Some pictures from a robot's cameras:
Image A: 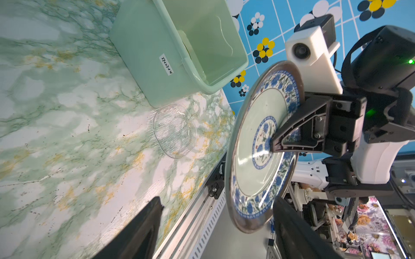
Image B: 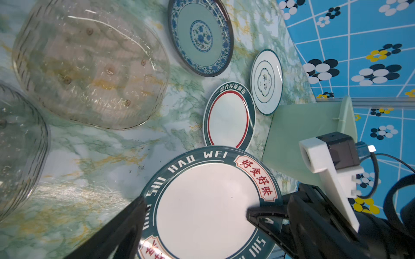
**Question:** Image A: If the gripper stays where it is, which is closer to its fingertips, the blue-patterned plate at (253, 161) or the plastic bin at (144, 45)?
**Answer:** the blue-patterned plate

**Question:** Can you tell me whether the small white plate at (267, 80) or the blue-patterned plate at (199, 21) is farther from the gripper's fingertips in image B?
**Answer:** the small white plate

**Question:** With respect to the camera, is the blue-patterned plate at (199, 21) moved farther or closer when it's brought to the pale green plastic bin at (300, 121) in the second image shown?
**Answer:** farther

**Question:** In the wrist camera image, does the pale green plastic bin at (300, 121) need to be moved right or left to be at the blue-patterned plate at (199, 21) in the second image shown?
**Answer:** left

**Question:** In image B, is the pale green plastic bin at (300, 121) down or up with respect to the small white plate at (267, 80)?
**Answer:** down

